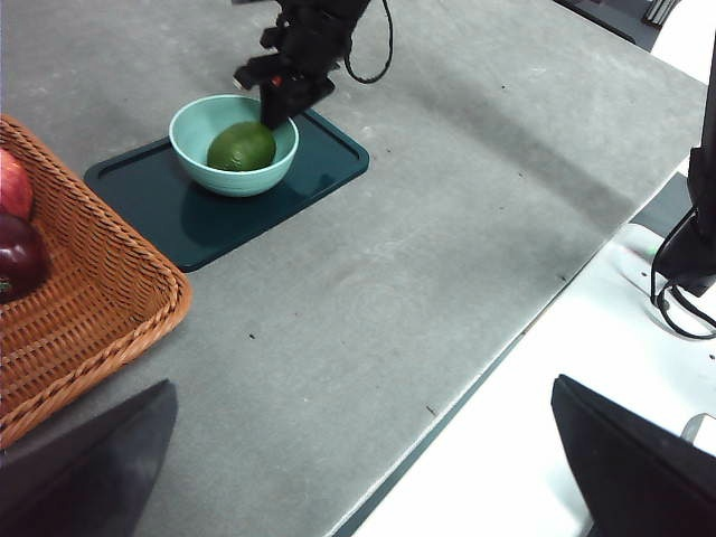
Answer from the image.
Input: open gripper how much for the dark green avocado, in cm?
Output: Probably around 6.3 cm.
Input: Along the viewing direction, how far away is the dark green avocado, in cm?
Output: Approximately 49.0 cm.
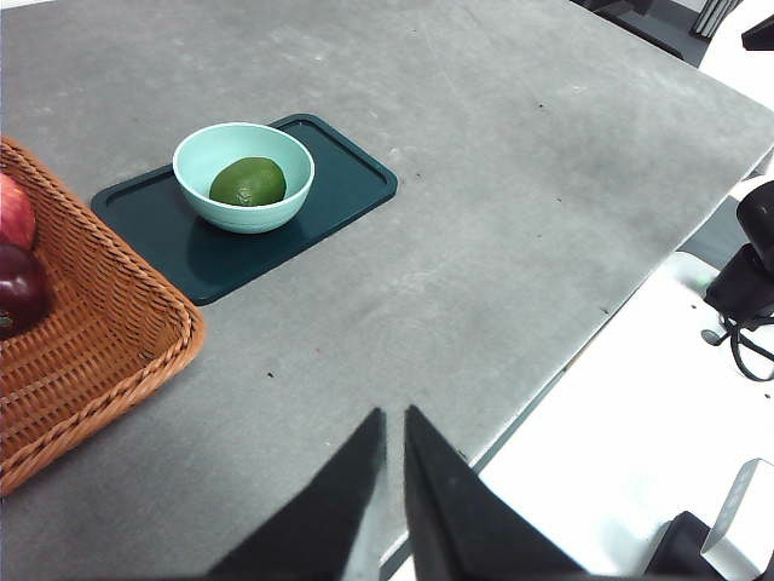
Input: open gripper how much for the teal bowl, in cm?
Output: Probably around 11.8 cm.
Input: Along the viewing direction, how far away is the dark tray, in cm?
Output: Approximately 58.1 cm.
